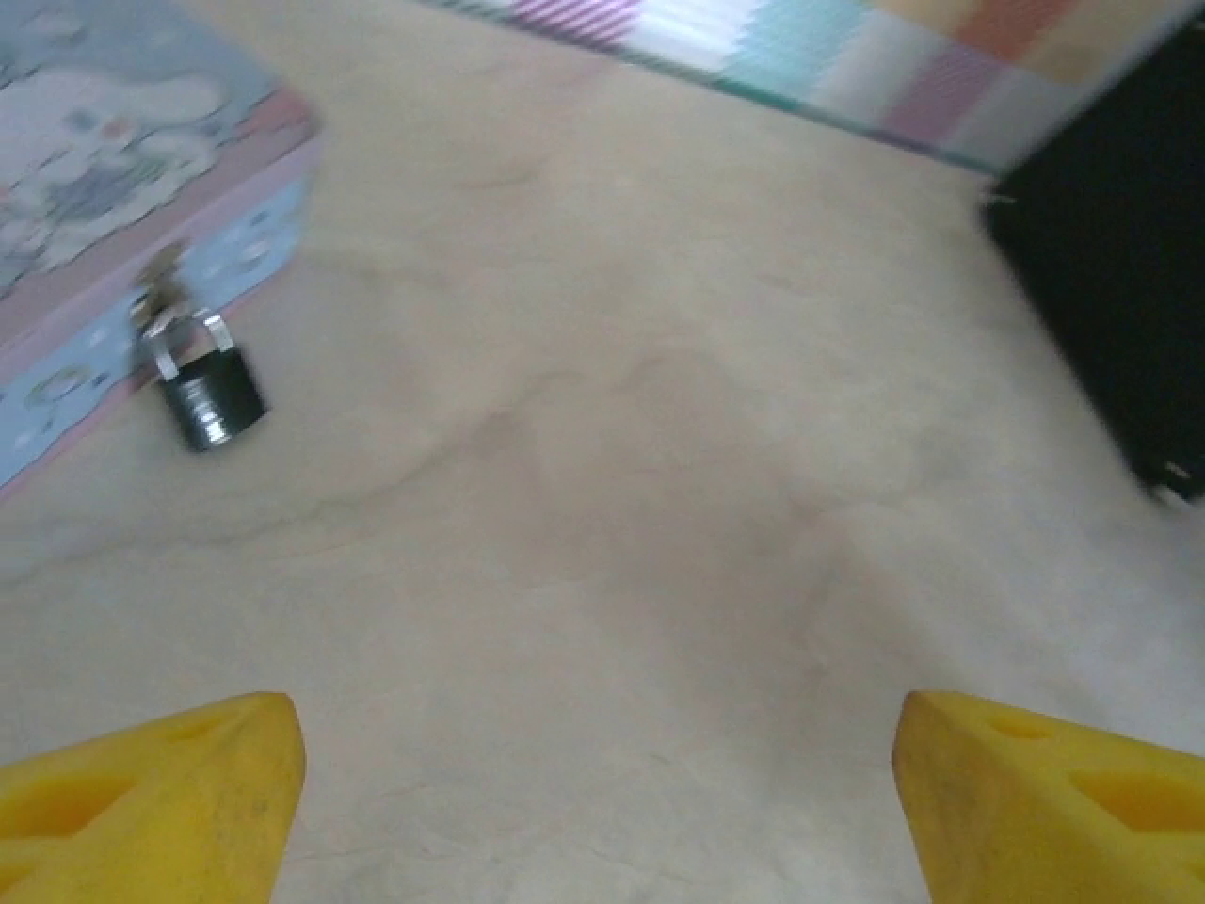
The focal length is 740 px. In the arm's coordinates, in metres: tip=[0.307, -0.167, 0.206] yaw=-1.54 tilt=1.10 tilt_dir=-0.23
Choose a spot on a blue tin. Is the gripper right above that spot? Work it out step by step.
Blue tin: at (113, 245)
Spot straight below the gripper: (339, 857)
Gap right in the image ~ -0.104 m
Gap up in the image ~ 0.148 m
Image right, in the arm's axes = (cos(yaw), sin(yaw)) = (cos(-1.54), sin(-1.54)) = (0.031, -1.000)
Image up, in the arm's axes = (-sin(yaw), cos(yaw)) = (1.000, 0.031)
Move = gap right * image right + gap up * image up = -0.104 * (0.031, -1.000) + 0.148 * (1.000, 0.031) = (0.145, 0.109) m
Goal = tip + move = (0.307, -0.167) + (0.145, 0.109) = (0.452, -0.058) m
Length of the move = sqrt(0.145**2 + 0.109**2) = 0.181 m
Lined up (within 0.02 m)? 0.181 >= 0.02, so no
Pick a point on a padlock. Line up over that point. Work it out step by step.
Padlock: at (208, 390)
Spot straight below the gripper: (339, 857)
Gap right in the image ~ -0.075 m
Gap up in the image ~ 0.139 m
Image right, in the arm's axes = (cos(yaw), sin(yaw)) = (cos(-1.54), sin(-1.54)) = (0.031, -1.000)
Image up, in the arm's axes = (-sin(yaw), cos(yaw)) = (1.000, 0.031)
Move = gap right * image right + gap up * image up = -0.075 * (0.031, -1.000) + 0.139 * (1.000, 0.031) = (0.137, 0.079) m
Goal = tip + move = (0.307, -0.167) + (0.137, 0.079) = (0.444, -0.088) m
Length of the move = sqrt(0.137**2 + 0.079**2) = 0.158 m
Lined up already (within 0.02 m)? 0.158 >= 0.02, so no
